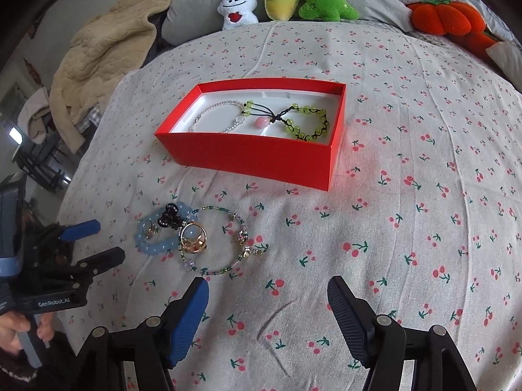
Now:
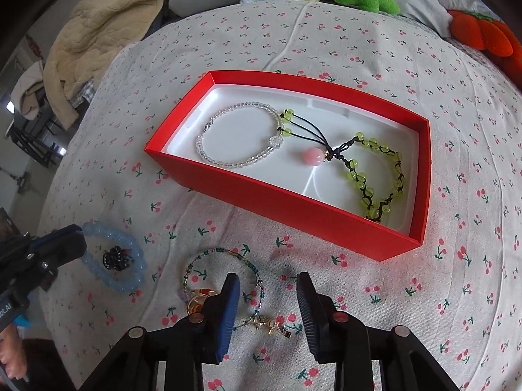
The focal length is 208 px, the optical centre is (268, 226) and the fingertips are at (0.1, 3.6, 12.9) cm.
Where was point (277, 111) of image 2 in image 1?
[242, 103]
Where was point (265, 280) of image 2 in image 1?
[238, 213]
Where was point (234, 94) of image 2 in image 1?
[215, 99]
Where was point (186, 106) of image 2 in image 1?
[183, 108]
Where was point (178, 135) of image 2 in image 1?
[178, 126]
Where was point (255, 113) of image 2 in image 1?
[229, 108]
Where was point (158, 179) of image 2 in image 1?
[163, 163]
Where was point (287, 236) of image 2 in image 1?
[253, 182]
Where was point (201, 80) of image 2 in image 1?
[191, 91]
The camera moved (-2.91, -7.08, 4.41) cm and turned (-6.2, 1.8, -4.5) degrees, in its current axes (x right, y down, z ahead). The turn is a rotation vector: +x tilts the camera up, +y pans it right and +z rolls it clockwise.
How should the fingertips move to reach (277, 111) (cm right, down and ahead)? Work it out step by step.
Same point in image 1: (242, 103)
Lens distortion: too large to triangulate
Depth ~ 13.5 cm
Right of the camera ~ 0.6 cm
Down from the camera ~ -8.4 cm
From the fingertips = (right, down, depth) - fingertips = (0.6, -8.4, 13.5) - (0.1, 3.6, 12.9) = (0.5, -12.0, 0.6) cm
Between the fingers? no
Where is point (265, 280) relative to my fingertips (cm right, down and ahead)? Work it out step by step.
Same point in image 1: (238, 213)
Lens distortion: small
Without the rotation = (238, 213) rotated by (6.2, -1.8, 4.5) degrees = (233, 187)
Disparity in y = 187 - 280 = -93 px
Pixels from centre = 187 - 226 = -39 px
Depth = (focal length * move down - pixels from centre * move ahead) / disparity = (208 * (-7.08) - (-39) * 4.41) / (-93) = (-1472.64 - (-171.99)) / (-93) = -1300.65 / (-93) = 14.0 cm
Right of the camera ~ -0.2 cm
Down from the camera ~ 3.8 cm
From the fingertips = (right, down, depth) - fingertips = (-0.2, 3.8, 14.0) - (0.1, 3.6, 12.9) = (-0.3, 0.2, 1.1) cm
Between the fingers? maybe
